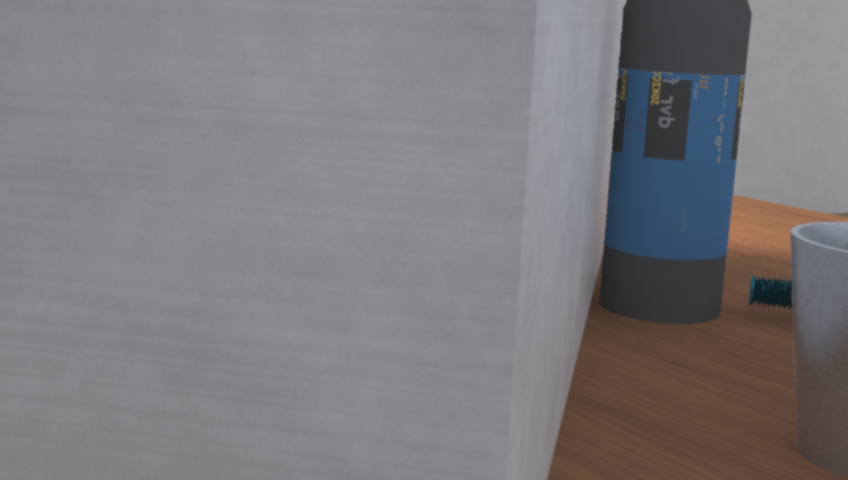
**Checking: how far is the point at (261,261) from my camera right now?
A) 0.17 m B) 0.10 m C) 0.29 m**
C

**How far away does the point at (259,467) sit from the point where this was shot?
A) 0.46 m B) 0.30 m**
B

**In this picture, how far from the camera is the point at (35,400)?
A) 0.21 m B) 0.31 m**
B

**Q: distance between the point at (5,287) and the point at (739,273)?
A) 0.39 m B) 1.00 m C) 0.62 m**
C

